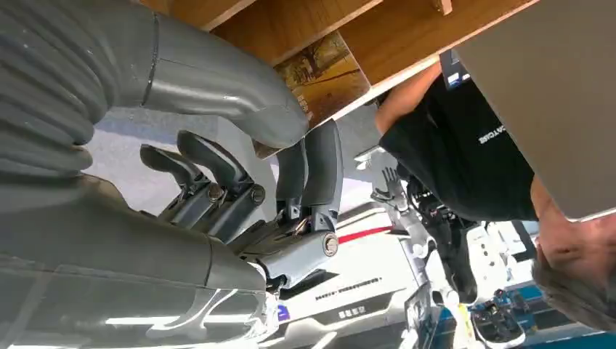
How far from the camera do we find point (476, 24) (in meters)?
0.135

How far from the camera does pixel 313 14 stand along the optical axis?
13.8cm

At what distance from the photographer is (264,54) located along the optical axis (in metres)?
0.147

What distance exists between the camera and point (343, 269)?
6108 mm

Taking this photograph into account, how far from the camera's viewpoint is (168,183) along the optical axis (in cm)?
247.7

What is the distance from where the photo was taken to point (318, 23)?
0.136 meters

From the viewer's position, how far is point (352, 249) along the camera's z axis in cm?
612.8

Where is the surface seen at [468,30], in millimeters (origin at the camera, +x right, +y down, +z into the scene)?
(70, -64, 137)

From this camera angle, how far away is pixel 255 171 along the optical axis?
1.397 m

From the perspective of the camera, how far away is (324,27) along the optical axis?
0.135 m
